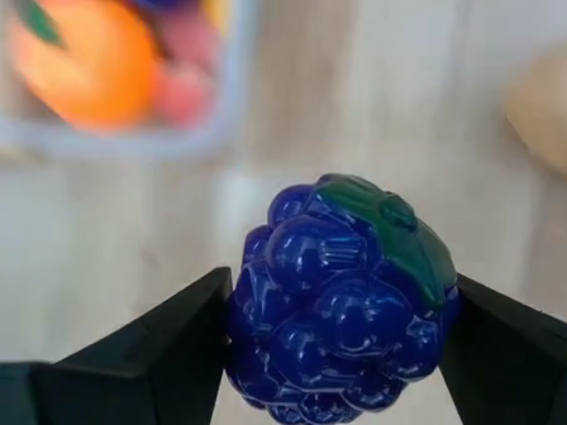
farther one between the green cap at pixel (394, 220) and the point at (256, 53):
the point at (256, 53)
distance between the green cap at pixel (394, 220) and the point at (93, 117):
13 cm
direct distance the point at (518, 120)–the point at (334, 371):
13 cm
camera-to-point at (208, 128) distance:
19 cm
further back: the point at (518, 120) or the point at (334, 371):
the point at (518, 120)
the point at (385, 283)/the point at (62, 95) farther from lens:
the point at (62, 95)
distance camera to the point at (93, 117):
16 cm
